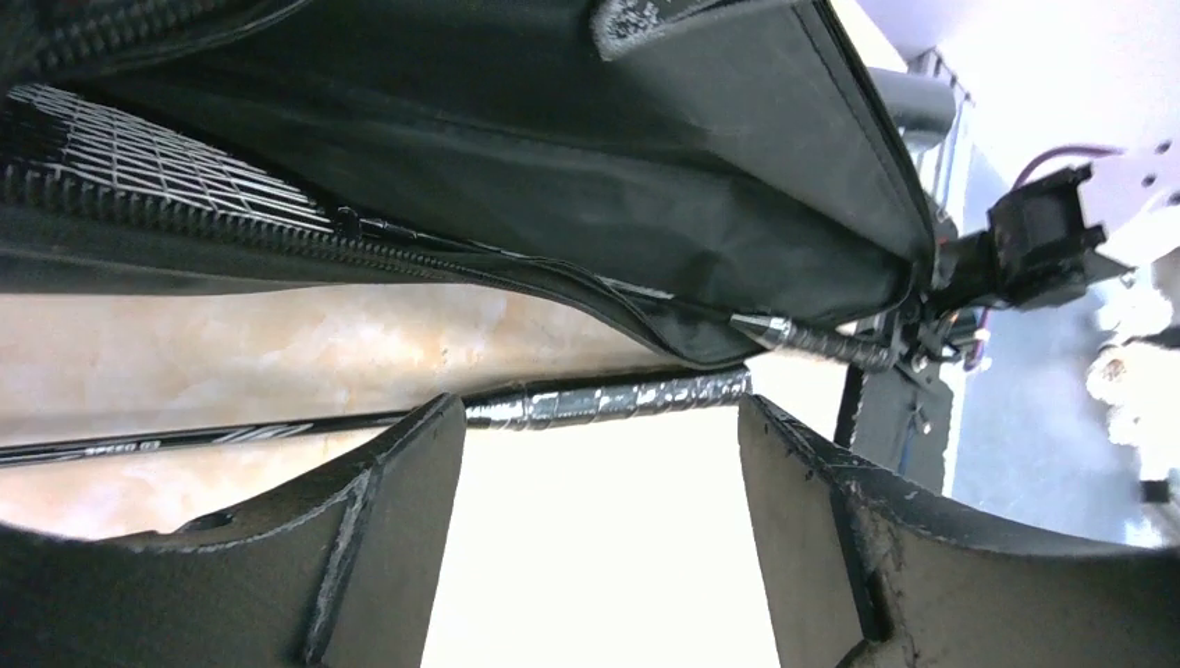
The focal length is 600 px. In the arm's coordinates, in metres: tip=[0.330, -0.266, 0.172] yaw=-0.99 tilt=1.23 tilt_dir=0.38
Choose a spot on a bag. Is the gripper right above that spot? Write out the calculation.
Bag: at (628, 159)
Where the gripper would land: (433, 464)
Gap right in the image ≈ 0.030 m
Gap up in the image ≈ 0.101 m
Image right, in the arm's axes = (cos(yaw), sin(yaw)) = (cos(-0.99), sin(-0.99)) = (0.549, -0.836)
Image up, in the arm's axes = (-sin(yaw), cos(yaw)) = (0.836, 0.549)
Move = gap right * image right + gap up * image up = 0.030 * (0.549, -0.836) + 0.101 * (0.836, 0.549) = (0.101, 0.030) m
Target = tip + move = (0.330, -0.266) + (0.101, 0.030) = (0.431, -0.236) m
Distance to move = sqrt(0.101^2 + 0.030^2) = 0.105 m
Lined up (within 0.02 m)? 0.105 >= 0.02, so no
